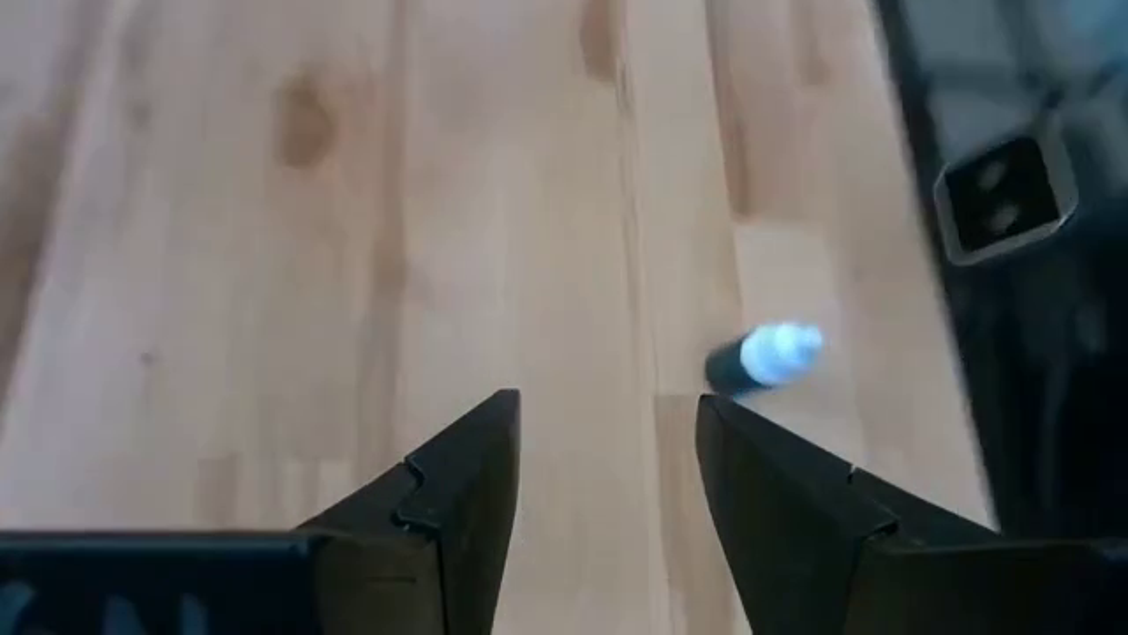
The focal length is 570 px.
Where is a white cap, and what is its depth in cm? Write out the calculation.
Location: (781, 346)
Edge pixels: (741, 354), (818, 354)
Apparent span = 818 − 741 = 77 px
Real span ≈ 2.3 cm
Distance = focal length × real span / apparent span = 570 × 2.3 / 77 = 17.0 cm
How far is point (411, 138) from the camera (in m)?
0.208
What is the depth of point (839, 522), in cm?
6.4
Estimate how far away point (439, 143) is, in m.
0.211
